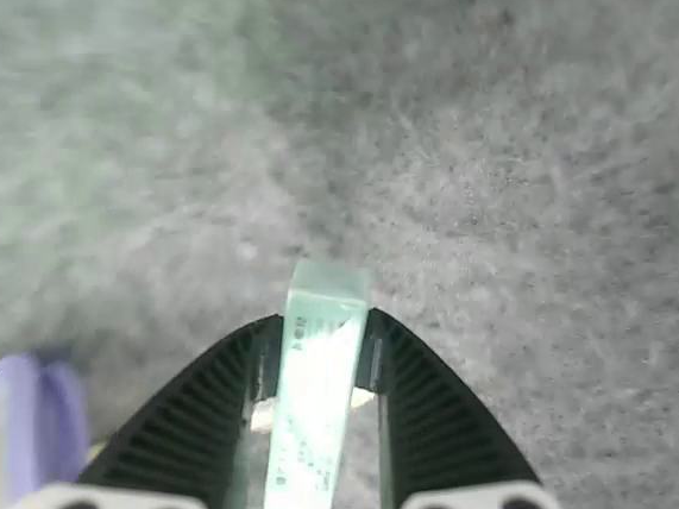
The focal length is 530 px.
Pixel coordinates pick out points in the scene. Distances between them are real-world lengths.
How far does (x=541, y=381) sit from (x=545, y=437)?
2.7cm

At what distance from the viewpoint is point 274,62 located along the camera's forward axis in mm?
151

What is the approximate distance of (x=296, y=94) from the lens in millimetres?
154

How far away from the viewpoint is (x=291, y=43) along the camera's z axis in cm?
14.8

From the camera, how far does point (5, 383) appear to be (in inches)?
7.46

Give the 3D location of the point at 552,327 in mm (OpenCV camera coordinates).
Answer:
(74, 25, 185)

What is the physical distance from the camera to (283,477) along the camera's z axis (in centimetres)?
12.9

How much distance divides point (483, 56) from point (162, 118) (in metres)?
0.09

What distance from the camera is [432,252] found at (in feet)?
0.57

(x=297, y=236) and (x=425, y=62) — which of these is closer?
(x=425, y=62)

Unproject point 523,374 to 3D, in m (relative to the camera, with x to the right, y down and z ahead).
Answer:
(0.067, 0.043, 0.194)

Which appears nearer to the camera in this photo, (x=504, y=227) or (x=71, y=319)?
(x=504, y=227)

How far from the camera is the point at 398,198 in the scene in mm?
167

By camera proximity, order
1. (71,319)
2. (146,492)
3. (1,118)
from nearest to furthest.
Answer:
(146,492) → (1,118) → (71,319)

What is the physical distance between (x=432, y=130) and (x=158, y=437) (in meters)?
0.11

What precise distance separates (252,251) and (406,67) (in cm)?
7.6

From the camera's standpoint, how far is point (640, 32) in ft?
0.47
